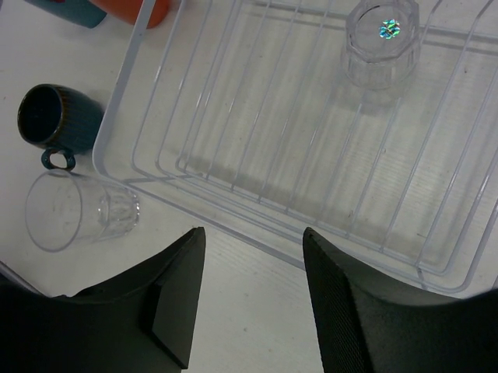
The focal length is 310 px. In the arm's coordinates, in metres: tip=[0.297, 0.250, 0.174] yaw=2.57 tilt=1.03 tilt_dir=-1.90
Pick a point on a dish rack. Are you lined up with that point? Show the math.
Dish rack: pixel (251, 135)
Where the gripper would land, going straight down: (315, 225)
Error right in the image ≈ -0.065 m
Error up in the image ≈ 0.095 m
Image right, in the arm's axes = (cos(yaw), sin(yaw)) = (cos(2.57), sin(2.57)) = (-0.841, 0.541)
Image up, in the arm's axes = (-sin(yaw), cos(yaw)) = (-0.541, -0.841)
Move = error right × image right + error up × image up = -0.065 × (-0.841, 0.541) + 0.095 × (-0.541, -0.841) = (0.003, -0.115) m
Target = tip + move = (0.297, 0.250) + (0.003, -0.115) = (0.300, 0.135) m
Distance to move = √(0.003² + (-0.115)²) = 0.115 m
Lined up (within 0.02 m)? 0.115 ≥ 0.02, so no
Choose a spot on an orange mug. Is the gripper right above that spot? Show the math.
Orange mug: pixel (159, 12)
Where the gripper would land, going straight down: (315, 225)
Error right in the image ≈ -0.175 m
Error up in the image ≈ 0.254 m
Image right, in the arm's axes = (cos(yaw), sin(yaw)) = (cos(2.57), sin(2.57)) = (-0.841, 0.541)
Image up, in the arm's axes = (-sin(yaw), cos(yaw)) = (-0.541, -0.841)
Move = error right × image right + error up × image up = -0.175 × (-0.841, 0.541) + 0.254 × (-0.541, -0.841) = (0.010, -0.308) m
Target = tip + move = (0.297, 0.250) + (0.010, -0.308) = (0.307, -0.058) m
Distance to move = √(0.010² + (-0.308)²) = 0.308 m
Lined up (within 0.02 m)? 0.308 ≥ 0.02, so no
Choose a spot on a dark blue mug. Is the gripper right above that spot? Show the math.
Dark blue mug: pixel (71, 123)
Where the gripper would land, going straight down: (315, 225)
Error right in the image ≈ -0.272 m
Error up in the image ≈ 0.118 m
Image right, in the arm's axes = (cos(yaw), sin(yaw)) = (cos(2.57), sin(2.57)) = (-0.841, 0.541)
Image up, in the arm's axes = (-sin(yaw), cos(yaw)) = (-0.541, -0.841)
Move = error right × image right + error up × image up = -0.272 × (-0.841, 0.541) + 0.118 × (-0.541, -0.841) = (0.165, -0.246) m
Target = tip + move = (0.297, 0.250) + (0.165, -0.246) = (0.462, 0.004) m
Distance to move = √(0.165² + (-0.246)²) = 0.296 m
Lined up (within 0.02 m)? 0.296 ≥ 0.02, so no
